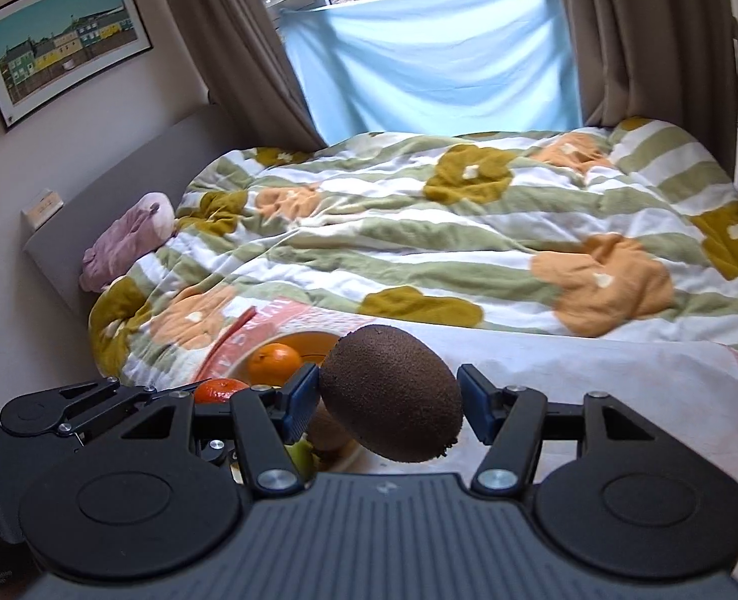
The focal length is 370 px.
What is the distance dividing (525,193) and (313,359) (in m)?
0.608

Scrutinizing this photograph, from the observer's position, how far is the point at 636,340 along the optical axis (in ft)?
1.609

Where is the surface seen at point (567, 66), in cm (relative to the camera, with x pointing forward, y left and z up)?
(102.1, -71.3, 84.0)

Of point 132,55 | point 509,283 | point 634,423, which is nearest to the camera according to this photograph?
point 634,423

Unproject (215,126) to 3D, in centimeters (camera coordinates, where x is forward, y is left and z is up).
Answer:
(145.5, 69.7, 76.8)

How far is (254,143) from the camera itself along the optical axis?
1600 millimetres

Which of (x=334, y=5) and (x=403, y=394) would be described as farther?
(x=334, y=5)

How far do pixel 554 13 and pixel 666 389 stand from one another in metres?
1.301

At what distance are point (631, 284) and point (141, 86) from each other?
1793 millimetres

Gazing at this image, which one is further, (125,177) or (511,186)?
(125,177)

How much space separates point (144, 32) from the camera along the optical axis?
109.6 centimetres

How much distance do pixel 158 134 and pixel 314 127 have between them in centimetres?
70.6

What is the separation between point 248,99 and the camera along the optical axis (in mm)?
1419

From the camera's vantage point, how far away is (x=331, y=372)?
0.429ft

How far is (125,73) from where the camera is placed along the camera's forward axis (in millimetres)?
1094

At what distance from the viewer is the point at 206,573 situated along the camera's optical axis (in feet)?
0.120

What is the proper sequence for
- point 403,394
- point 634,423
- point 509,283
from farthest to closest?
point 509,283
point 403,394
point 634,423

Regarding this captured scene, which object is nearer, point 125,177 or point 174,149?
point 125,177

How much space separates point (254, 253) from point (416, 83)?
0.927 metres

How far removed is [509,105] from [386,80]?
51.2 centimetres

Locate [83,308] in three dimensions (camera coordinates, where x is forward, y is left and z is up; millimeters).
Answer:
(1004, 973, -43)

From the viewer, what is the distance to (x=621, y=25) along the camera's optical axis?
2.088 ft

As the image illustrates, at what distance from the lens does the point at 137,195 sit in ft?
3.806
